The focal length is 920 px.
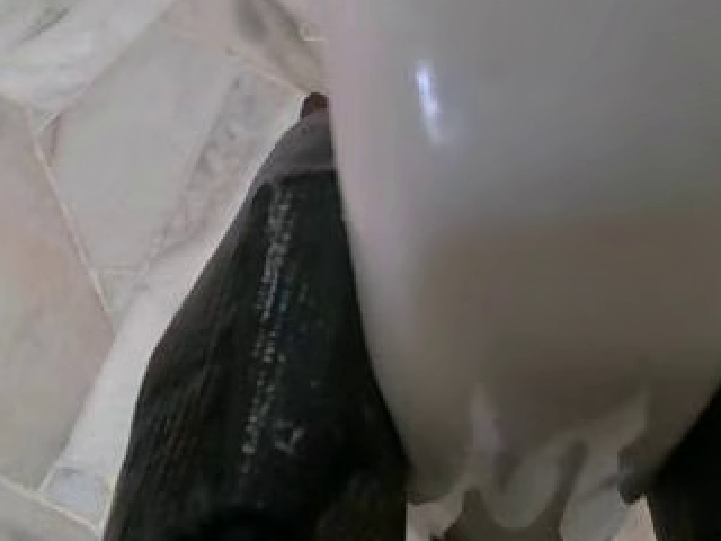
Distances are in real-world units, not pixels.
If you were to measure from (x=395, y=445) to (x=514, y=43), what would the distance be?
0.096 feet

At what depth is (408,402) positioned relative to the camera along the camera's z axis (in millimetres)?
66

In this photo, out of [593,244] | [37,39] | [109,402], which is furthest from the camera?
[37,39]

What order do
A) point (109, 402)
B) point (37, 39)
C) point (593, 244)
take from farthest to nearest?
1. point (37, 39)
2. point (109, 402)
3. point (593, 244)

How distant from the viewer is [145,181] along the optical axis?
0.901 m

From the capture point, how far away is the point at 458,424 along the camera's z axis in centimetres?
6.5

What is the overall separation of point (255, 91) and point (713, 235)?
35.91 inches

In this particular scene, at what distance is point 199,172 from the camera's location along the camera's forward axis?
0.906 m

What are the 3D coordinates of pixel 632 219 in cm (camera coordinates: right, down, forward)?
(2.0, -0.4, 6.7)

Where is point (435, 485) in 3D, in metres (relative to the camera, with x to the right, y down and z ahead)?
(0.006, 0.016, 0.070)

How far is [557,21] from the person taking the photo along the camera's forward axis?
0.198ft

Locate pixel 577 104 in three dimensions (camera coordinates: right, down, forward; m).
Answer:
(0.015, -0.012, 0.063)

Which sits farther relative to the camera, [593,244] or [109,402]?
[109,402]

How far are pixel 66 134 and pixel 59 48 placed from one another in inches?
4.46

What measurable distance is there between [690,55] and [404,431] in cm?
3.3

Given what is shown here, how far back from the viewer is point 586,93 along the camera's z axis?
0.062 meters

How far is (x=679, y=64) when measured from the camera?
2.37 inches

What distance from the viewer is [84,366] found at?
2.693 feet

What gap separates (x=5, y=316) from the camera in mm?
838
